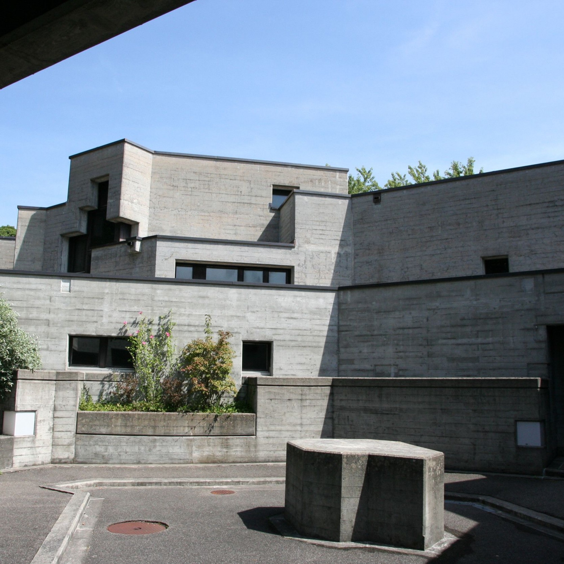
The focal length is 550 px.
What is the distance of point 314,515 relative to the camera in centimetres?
793

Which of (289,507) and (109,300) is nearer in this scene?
(289,507)

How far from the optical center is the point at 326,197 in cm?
2208

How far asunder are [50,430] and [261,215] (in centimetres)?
1362

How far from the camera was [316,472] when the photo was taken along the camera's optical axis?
8031 millimetres

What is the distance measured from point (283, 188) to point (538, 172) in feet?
35.2

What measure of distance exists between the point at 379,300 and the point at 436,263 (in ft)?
14.9

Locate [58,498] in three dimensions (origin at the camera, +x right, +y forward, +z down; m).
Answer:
(-3.94, 9.76, 3.81)

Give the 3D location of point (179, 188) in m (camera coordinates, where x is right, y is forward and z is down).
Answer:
(-4.44, 24.08, -4.06)

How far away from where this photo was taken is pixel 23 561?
632 centimetres

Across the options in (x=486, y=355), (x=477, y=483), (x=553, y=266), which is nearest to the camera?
(x=477, y=483)

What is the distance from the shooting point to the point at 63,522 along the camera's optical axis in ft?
26.3

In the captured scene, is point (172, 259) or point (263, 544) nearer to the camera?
point (263, 544)

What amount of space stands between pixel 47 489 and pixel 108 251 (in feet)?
42.1

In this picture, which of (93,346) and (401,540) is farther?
(93,346)

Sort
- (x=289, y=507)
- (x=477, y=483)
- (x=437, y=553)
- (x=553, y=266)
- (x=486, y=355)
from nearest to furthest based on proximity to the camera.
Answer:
1. (x=437, y=553)
2. (x=289, y=507)
3. (x=477, y=483)
4. (x=486, y=355)
5. (x=553, y=266)

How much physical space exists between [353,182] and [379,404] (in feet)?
115

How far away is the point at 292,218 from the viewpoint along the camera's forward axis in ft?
72.3

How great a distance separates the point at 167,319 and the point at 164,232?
8287mm

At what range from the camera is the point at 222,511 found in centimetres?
943

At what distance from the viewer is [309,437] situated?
15.3 meters

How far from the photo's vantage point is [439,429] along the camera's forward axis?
14.1 m

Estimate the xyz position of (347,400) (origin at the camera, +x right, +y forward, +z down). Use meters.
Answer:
(1.82, 15.38, 3.30)
